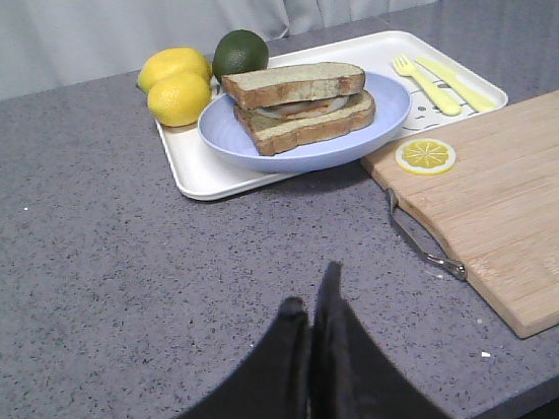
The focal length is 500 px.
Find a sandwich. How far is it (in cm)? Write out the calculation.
Location: (289, 107)
Opposite edges: (237, 118), (364, 82)
Size in the image = √((364 − 237)² + (118 − 82)²) = 132 px
True size ≈ 14.1 cm
Distance = focal length × true size ÷ size in the image = 500 × 14.1 ÷ 132 = 53.4 cm
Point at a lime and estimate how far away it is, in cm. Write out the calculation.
Location: (241, 51)
Opposite edges: (212, 60), (265, 44)
Size in the image = √((265 − 212)² + (60 − 44)²) = 55 px
True size ≈ 6.9 cm
Distance = focal length × true size ÷ size in the image = 500 × 6.9 ÷ 55 = 62.7 cm
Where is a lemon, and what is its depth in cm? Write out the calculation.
Location: (176, 60)
Opposite edges: (140, 73), (207, 61)
Size in the image = √((207 − 140)² + (73 − 61)²) = 68 px
True size ≈ 8.0 cm
Distance = focal length × true size ÷ size in the image = 500 × 8.0 ÷ 68 = 58.8 cm
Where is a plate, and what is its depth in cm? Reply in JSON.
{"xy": [221, 131], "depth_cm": 54.2}
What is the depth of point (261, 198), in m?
0.47
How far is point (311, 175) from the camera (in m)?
0.50
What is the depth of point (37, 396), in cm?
33.2
